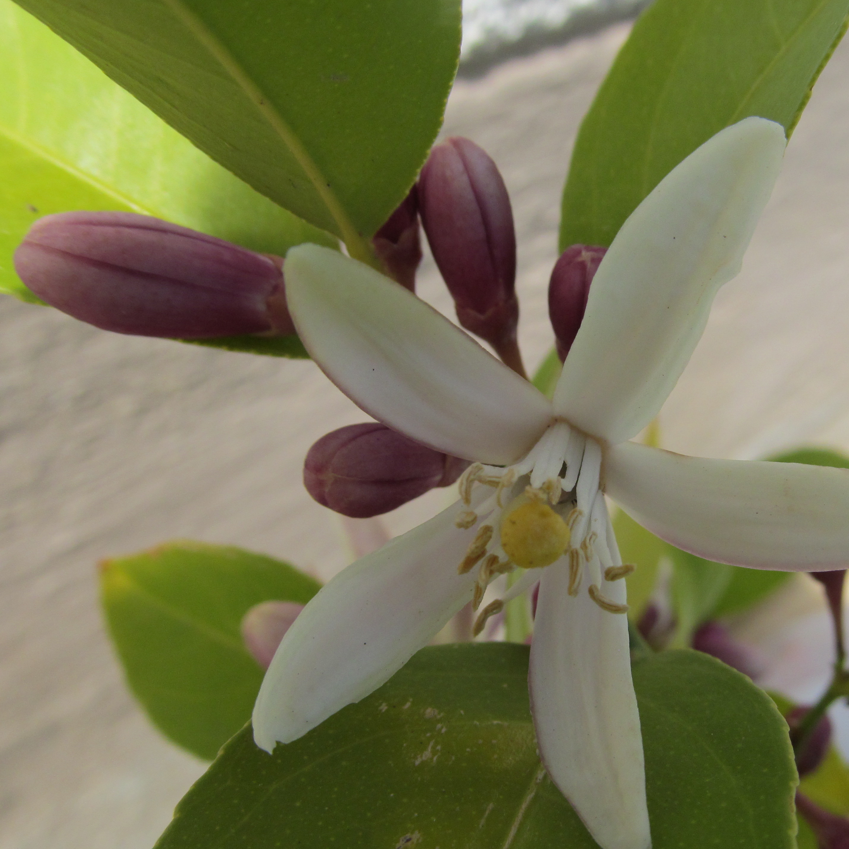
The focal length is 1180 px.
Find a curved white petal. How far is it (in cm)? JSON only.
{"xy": [775, 509], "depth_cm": 6.8}
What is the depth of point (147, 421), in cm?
15.4
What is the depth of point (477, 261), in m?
0.080
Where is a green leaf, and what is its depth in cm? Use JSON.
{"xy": [194, 634], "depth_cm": 12.0}
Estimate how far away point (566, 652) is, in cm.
7.4
